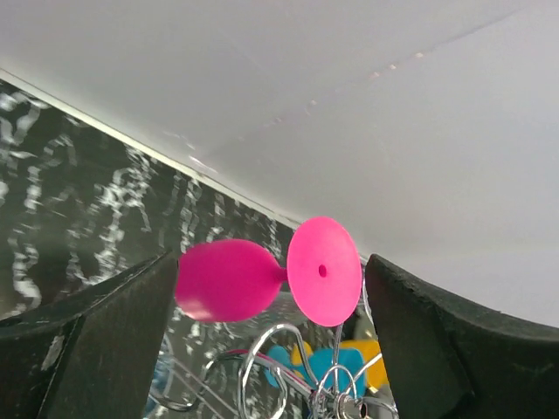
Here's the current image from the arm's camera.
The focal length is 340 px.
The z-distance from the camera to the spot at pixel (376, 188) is 69.5 cm.
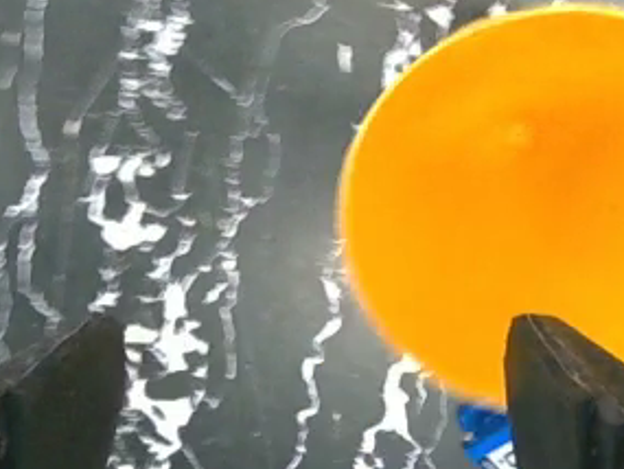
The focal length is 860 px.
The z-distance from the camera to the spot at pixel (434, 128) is 18.8 cm.
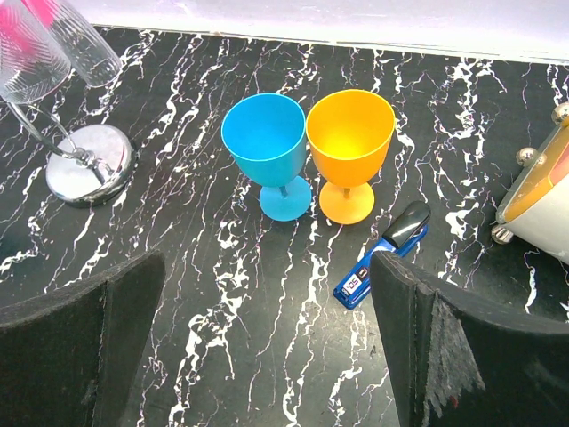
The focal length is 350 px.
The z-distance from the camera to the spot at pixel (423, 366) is 9.6 cm.
